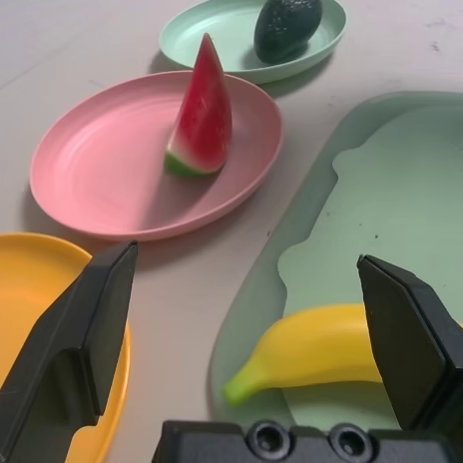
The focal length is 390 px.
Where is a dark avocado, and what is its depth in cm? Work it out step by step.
Location: (287, 25)
Edge pixels: (254, 32), (314, 32)
Span in pixels = 314 - 254 = 60 px
Physical span ≈ 6.0 cm
Distance = focal length * physical span / span in pixels = 390 * 6.0 / 60 = 39.0 cm
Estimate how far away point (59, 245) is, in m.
0.253
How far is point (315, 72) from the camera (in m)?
0.379
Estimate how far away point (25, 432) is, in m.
0.065
